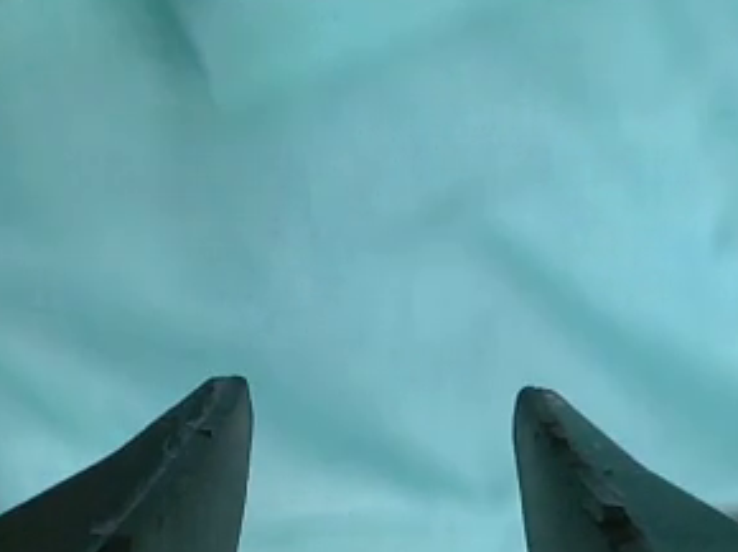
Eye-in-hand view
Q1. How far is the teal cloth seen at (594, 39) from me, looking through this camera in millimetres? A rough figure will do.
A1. 246

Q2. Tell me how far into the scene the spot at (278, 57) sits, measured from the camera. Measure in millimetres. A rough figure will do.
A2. 217

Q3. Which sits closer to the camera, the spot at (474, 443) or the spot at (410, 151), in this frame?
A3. spot at (410, 151)

